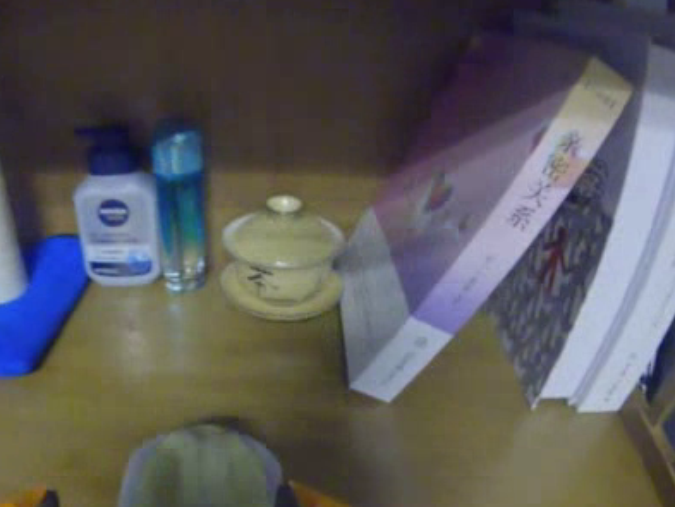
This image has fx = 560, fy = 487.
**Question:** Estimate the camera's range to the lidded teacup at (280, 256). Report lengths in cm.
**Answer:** about 36.3 cm

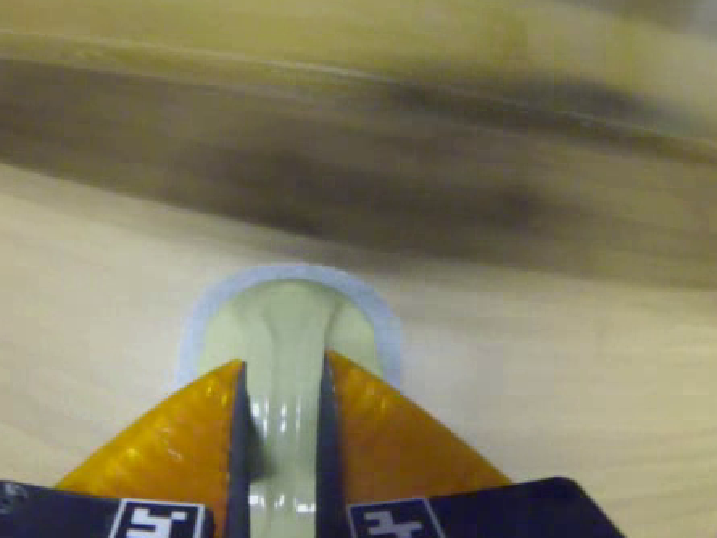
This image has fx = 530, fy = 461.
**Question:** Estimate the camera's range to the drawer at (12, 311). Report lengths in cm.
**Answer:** about 20.9 cm

